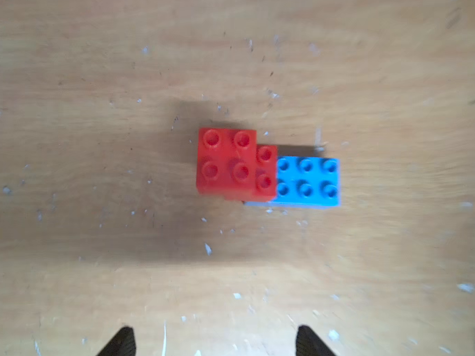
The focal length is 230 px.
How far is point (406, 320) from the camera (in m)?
0.170
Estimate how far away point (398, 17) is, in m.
0.193
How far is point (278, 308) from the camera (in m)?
0.171
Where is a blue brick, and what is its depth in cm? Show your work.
Pixel: (309, 176)
Edges: (292, 206), (293, 156)
Span in the image = sqrt((293 - 292)^2 + (206 - 156)^2) = 50 px
True span ≈ 3.3 cm
Depth = focal length * true span / span in the image = 230 * 3.3 / 50 = 15.2 cm
